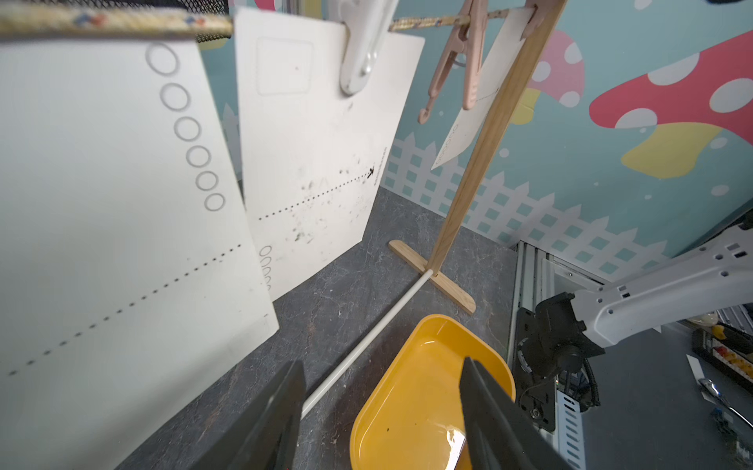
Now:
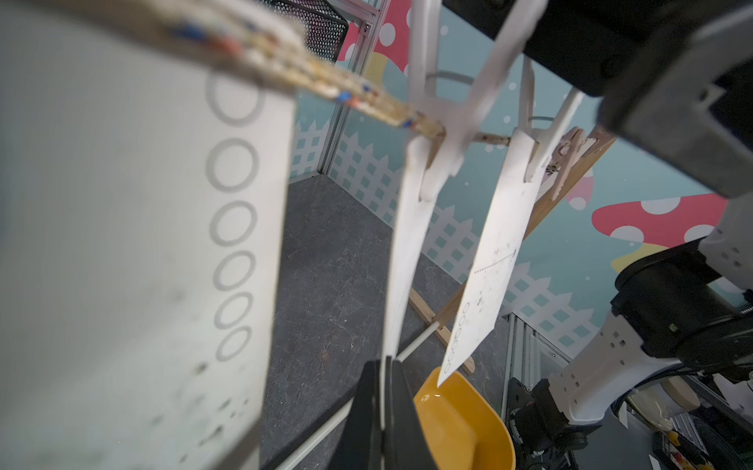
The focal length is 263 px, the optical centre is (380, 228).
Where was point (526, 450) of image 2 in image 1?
[535, 377]
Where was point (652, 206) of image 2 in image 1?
[663, 76]
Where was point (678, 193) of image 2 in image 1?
[696, 48]
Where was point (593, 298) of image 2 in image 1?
[607, 204]
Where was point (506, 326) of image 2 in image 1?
[514, 256]
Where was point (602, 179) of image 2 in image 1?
[593, 59]
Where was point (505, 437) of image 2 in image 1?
[502, 367]
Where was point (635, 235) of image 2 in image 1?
[646, 118]
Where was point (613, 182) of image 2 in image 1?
[608, 59]
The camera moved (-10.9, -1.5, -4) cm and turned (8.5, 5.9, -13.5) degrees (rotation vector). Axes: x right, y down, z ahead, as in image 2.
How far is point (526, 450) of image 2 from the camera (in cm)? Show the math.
Match in image 1: (535, 377)
Lens distortion: small, but non-square pixels can throw off triangulation
Depth by eye: about 46.6 cm
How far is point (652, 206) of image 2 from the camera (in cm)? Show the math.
Match in image 1: (663, 76)
Lens distortion: small, but non-square pixels can throw off triangulation
Depth by eye: about 53.8 cm
